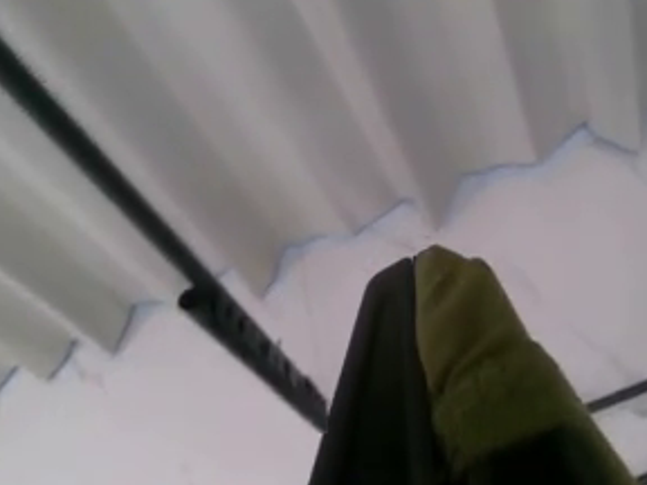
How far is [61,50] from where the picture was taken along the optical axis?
1.161 m

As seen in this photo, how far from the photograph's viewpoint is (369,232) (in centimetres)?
160.9

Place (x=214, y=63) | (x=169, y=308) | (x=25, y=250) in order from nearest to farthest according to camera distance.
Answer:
(x=214, y=63), (x=25, y=250), (x=169, y=308)

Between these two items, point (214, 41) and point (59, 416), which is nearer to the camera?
point (214, 41)

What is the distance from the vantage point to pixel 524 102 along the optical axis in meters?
1.392

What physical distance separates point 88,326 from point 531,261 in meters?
0.977

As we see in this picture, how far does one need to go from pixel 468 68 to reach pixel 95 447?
1.097m

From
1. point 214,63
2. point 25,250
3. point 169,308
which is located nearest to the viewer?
point 214,63

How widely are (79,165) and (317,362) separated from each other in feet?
3.209

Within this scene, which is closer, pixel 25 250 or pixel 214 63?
pixel 214 63

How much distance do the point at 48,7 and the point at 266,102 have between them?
0.380 m

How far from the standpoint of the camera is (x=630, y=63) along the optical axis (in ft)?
4.238

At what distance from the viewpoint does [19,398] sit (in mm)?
1731

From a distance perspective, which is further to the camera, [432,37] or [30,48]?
[432,37]

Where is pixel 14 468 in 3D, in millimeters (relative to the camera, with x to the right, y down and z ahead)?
(-686, 507, 1616)

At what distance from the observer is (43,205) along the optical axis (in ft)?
4.757

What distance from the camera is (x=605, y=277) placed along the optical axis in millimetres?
1324

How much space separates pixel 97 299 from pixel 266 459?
0.558 meters

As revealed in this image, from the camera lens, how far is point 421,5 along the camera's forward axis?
4.077 ft

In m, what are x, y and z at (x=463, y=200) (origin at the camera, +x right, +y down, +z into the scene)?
(0.304, -0.085, 1.559)

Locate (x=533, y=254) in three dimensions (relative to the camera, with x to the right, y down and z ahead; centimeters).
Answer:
(41.6, 2.7, 141.4)

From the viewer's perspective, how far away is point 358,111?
135.8 centimetres

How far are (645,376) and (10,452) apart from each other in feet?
4.466
